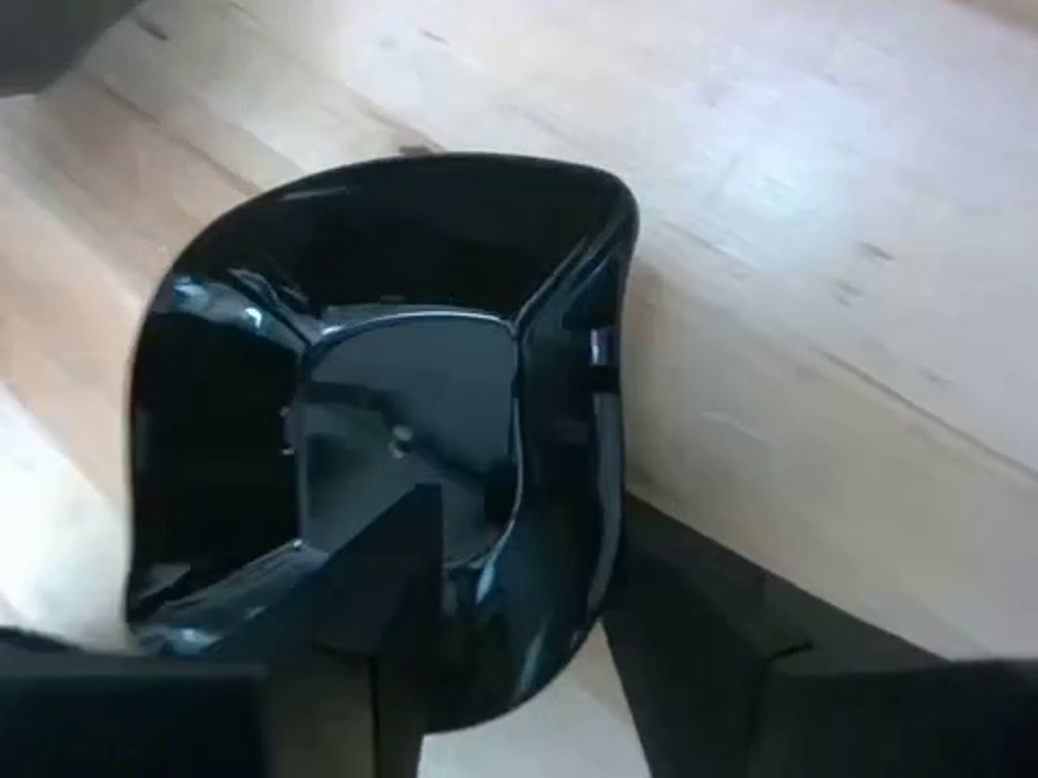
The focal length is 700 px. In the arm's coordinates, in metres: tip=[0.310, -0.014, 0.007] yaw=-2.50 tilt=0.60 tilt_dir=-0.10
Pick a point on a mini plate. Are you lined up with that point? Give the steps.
Mini plate: pixel (386, 431)
Where the gripper would land if it went straight down: (516, 511)
Offset right in the picture ≈ -0.013 m
Offset up in the picture ≈ 0.013 m
Picture right, in the arm's axes = (cos(yaw), sin(yaw)) = (cos(-2.50), sin(-2.50)) = (-0.801, -0.598)
Picture up, in the arm's axes = (-sin(yaw), cos(yaw)) = (0.598, -0.801)
Move = offset right × picture right + offset up × picture up = -0.013 × (-0.801, -0.598) + 0.013 × (0.598, -0.801) = (0.018, -0.003) m
Goal = tip + move = (0.310, -0.014) + (0.018, -0.003) = (0.328, -0.017) m
Length of the move = √(0.018² + (-0.003)²) = 0.018 m
Lined up (within 0.02 m)? 0.018 < 0.02, so yes
